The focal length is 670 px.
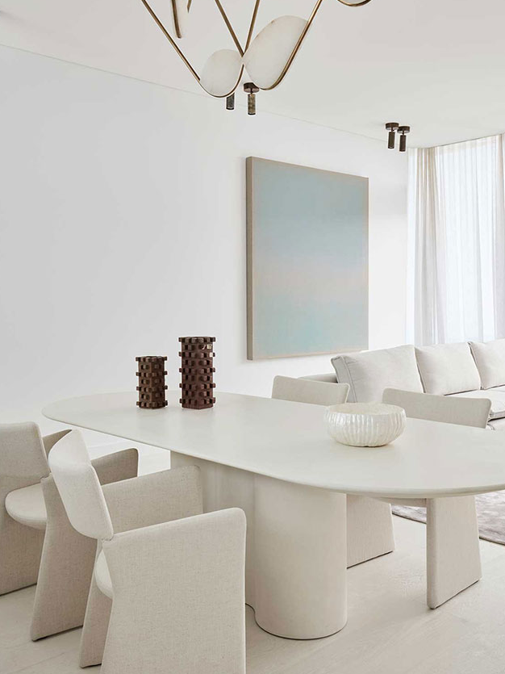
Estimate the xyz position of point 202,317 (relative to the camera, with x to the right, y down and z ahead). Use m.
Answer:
(-0.38, -0.15, 5.19)

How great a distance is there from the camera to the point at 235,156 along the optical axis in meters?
5.39

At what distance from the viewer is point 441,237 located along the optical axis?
7.01 metres

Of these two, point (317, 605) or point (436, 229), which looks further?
point (436, 229)

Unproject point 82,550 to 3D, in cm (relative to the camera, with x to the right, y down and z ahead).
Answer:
(-59, 74, 234)

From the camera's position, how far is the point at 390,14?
3579mm

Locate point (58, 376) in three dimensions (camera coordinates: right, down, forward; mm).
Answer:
(-1270, 257, 4394)

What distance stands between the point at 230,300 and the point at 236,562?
3704 millimetres

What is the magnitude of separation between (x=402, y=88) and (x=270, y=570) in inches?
152

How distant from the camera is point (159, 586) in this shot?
170 centimetres

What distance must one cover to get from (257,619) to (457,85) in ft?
13.2

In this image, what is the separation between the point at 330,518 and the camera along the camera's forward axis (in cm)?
222

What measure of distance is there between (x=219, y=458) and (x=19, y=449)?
2.60 feet

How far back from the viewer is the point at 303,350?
5860 mm

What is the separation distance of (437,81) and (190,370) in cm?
316

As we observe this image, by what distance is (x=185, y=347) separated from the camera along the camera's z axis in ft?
9.29

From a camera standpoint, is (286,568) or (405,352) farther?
(405,352)

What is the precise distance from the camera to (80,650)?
2.12m

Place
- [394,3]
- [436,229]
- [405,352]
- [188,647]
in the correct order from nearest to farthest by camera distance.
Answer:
[188,647]
[394,3]
[405,352]
[436,229]

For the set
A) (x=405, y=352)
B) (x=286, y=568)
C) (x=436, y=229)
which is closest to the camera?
(x=286, y=568)

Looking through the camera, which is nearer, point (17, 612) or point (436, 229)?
point (17, 612)

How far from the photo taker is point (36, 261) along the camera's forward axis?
4270 mm

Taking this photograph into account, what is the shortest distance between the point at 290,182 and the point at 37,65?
2.30m
